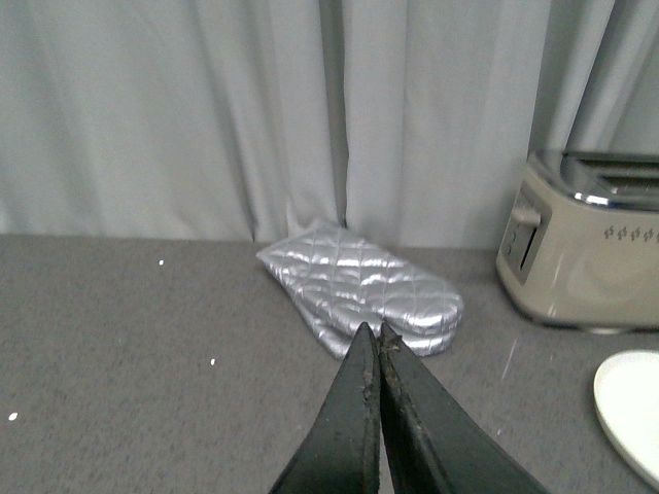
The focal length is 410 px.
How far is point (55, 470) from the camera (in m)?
0.350
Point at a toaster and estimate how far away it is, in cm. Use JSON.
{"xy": [578, 256], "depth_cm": 45.4}
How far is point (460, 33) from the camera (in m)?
0.508
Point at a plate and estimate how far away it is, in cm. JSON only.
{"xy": [628, 376], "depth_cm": 44.5}
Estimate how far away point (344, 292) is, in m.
0.520
